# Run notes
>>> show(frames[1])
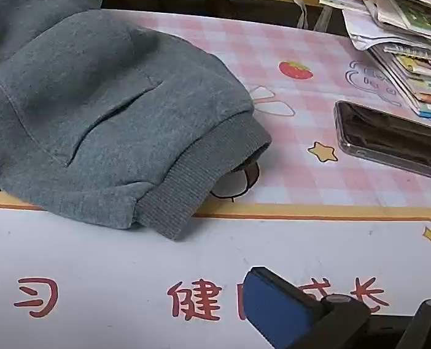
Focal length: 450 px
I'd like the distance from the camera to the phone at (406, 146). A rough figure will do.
39 centimetres

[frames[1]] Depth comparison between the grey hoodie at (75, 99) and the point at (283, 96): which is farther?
the point at (283, 96)

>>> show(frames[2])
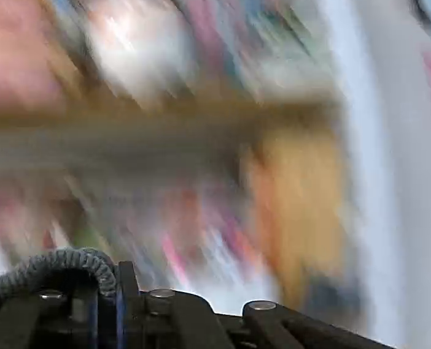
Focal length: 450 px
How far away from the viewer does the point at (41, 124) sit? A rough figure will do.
44 centimetres

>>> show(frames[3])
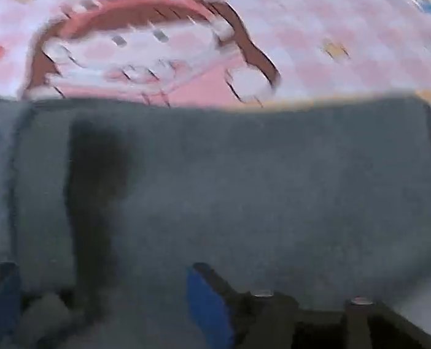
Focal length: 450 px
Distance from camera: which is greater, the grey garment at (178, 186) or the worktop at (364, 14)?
the worktop

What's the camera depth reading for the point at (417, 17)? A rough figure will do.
45 centimetres

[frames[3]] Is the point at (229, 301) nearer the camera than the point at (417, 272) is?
yes

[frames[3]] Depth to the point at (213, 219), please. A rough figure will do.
25 centimetres

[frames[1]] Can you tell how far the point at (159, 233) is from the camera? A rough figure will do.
28 centimetres

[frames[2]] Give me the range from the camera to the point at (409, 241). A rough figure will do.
95 centimetres

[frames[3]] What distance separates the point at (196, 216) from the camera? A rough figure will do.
25 centimetres

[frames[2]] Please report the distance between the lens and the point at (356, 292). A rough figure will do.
54 centimetres

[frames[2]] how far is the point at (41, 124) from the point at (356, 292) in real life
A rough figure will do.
42 centimetres

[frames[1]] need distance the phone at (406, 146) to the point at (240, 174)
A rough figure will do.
17 centimetres

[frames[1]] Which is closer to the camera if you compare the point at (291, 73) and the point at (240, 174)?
the point at (240, 174)

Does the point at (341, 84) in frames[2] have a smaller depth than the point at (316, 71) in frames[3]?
no

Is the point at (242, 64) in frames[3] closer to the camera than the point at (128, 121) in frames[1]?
no

